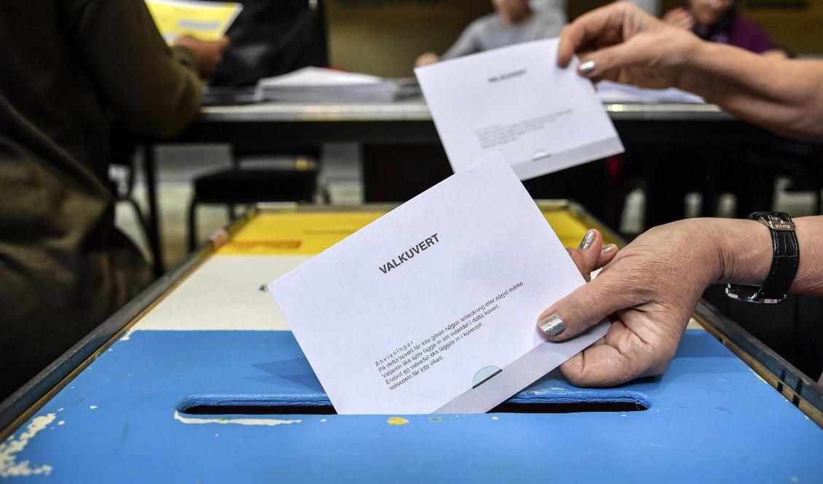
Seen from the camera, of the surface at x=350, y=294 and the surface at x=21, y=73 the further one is the surface at x=21, y=73.
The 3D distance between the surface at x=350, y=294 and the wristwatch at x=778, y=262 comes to 233 mm.
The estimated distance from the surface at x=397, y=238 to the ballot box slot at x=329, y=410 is 102 mm.
